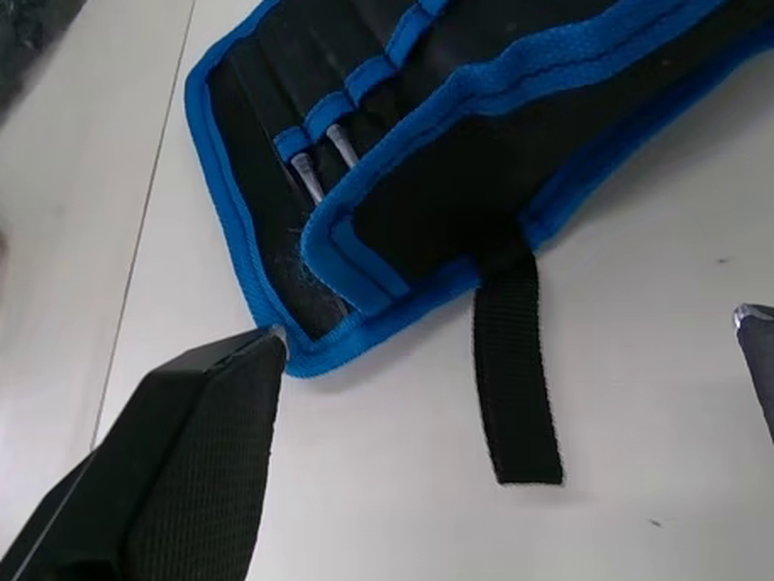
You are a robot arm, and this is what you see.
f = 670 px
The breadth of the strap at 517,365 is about 1.6 cm.
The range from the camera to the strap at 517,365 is 15.7 cm.
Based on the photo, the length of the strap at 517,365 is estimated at 5.1 cm.
